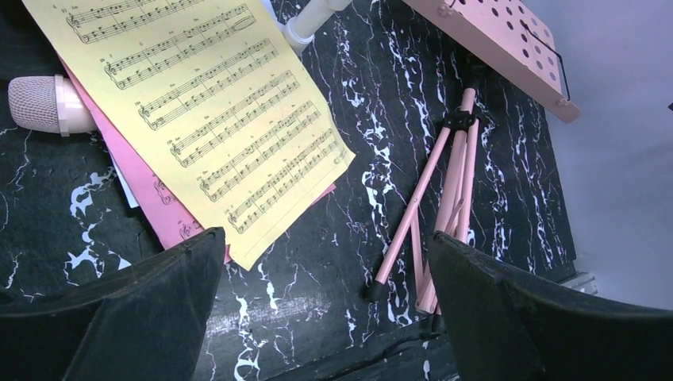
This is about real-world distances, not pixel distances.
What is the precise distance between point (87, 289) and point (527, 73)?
64.7 cm

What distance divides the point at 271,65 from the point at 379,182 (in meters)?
0.209

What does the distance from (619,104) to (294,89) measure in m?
0.678

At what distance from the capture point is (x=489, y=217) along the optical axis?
59.6cm

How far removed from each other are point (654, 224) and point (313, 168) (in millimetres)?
685

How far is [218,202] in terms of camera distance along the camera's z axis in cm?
33.2

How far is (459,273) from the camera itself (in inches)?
4.48

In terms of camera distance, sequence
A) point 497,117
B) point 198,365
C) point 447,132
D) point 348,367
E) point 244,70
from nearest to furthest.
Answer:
1. point 198,365
2. point 244,70
3. point 348,367
4. point 447,132
5. point 497,117

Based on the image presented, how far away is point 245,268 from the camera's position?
0.335m

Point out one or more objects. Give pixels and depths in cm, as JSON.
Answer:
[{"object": "beige-pink tube", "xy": [40, 104], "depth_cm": 26.1}, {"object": "yellow page", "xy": [206, 111], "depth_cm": 33.5}, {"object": "pink page", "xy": [159, 206], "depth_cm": 30.0}]

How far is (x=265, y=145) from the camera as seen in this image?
36.9 cm

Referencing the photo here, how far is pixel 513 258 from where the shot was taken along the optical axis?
0.616m

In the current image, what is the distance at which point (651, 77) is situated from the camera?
0.632m

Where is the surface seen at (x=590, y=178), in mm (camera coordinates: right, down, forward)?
(553, -32, 721)

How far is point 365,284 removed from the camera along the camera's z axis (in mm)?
443

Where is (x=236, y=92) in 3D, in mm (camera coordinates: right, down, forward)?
(-97, -105, 356)

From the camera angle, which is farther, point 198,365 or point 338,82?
point 338,82

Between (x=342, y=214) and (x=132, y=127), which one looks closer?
(x=132, y=127)
